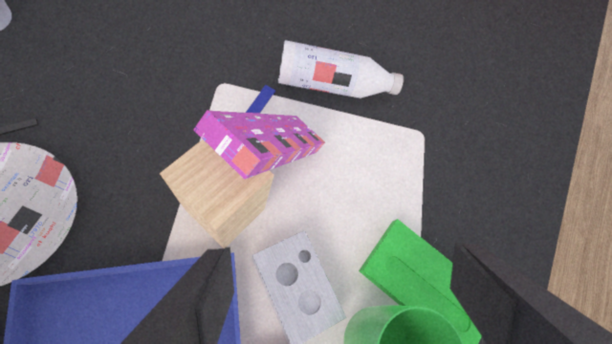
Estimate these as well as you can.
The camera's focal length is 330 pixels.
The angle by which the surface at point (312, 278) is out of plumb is 90°.
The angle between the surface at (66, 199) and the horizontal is 25°.
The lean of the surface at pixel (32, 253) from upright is 67°.
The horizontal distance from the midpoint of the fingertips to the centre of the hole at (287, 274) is 0.021 m.
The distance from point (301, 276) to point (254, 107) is 0.240 m.
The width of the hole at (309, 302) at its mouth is 0.025 m.
